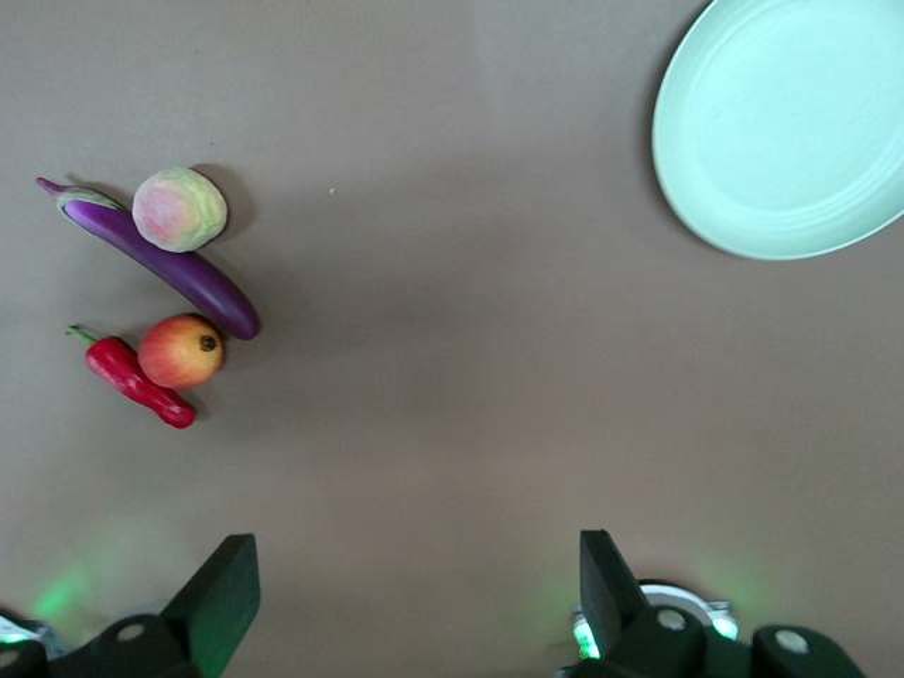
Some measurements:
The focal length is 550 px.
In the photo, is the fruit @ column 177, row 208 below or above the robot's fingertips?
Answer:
Above
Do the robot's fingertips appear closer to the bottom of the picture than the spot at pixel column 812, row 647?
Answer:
No
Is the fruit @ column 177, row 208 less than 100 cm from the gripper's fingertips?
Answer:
Yes
